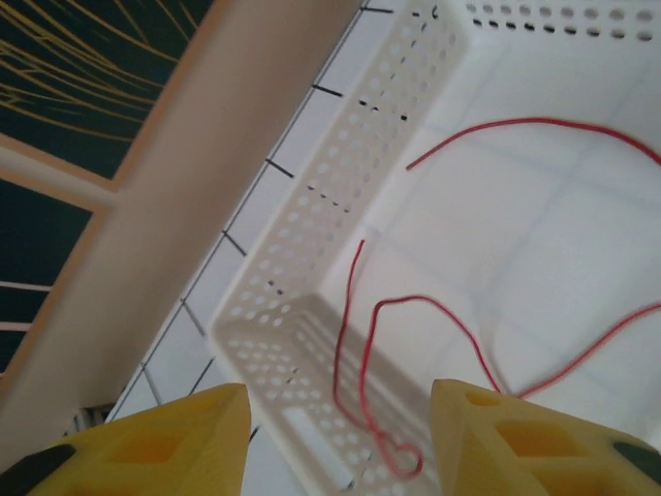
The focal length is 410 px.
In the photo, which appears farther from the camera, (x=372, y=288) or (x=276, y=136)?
(x=276, y=136)

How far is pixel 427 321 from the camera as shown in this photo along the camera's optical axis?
29.4 centimetres

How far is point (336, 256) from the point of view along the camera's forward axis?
0.362m

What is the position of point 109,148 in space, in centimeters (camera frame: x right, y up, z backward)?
(-24.4, 11.5, -44.9)

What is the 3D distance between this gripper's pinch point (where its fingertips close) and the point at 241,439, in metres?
0.023

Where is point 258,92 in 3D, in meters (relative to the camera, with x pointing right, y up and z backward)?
(-0.090, 0.201, -0.511)

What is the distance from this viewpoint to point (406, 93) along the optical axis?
0.332 m

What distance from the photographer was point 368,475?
0.815 ft

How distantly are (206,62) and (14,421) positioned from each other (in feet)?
1.701

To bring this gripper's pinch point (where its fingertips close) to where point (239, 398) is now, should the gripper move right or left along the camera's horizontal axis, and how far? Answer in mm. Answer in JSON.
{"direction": "left", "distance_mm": 21}

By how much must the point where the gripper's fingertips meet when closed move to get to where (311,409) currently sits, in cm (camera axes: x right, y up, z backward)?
(-1.5, -7.6, -19.4)

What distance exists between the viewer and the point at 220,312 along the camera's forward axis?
1.042ft

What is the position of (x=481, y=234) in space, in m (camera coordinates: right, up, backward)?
(0.107, 0.013, -0.289)

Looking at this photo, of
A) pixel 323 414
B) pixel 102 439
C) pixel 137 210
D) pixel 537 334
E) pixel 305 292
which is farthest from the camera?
pixel 137 210

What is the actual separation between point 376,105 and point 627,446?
0.296m

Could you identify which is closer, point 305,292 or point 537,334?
point 537,334

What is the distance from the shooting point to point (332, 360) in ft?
1.099

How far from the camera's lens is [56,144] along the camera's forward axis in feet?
1.372

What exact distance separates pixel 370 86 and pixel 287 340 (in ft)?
0.728

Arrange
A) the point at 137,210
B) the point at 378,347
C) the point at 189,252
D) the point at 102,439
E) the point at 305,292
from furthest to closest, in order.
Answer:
the point at 189,252
the point at 137,210
the point at 305,292
the point at 378,347
the point at 102,439

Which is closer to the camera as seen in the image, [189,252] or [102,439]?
[102,439]

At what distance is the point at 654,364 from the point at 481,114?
204mm

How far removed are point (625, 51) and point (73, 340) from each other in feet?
2.068

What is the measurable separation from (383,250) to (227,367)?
151 mm

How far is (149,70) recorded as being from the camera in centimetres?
43.7

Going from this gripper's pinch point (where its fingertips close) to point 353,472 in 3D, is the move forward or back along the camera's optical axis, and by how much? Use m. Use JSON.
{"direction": "forward", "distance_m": 0.150}

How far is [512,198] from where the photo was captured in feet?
0.927
